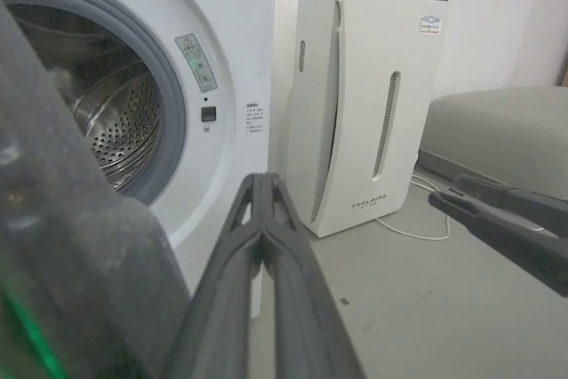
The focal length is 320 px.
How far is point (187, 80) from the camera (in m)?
0.440
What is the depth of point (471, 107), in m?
1.154
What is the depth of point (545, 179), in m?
0.969
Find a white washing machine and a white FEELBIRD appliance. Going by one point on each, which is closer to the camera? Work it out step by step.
White washing machine: at (151, 3), depth ≈ 38.3 cm
White FEELBIRD appliance: at (371, 4), depth ≈ 72.3 cm
Comparison: 38.3 < 72.3
Closer: white washing machine
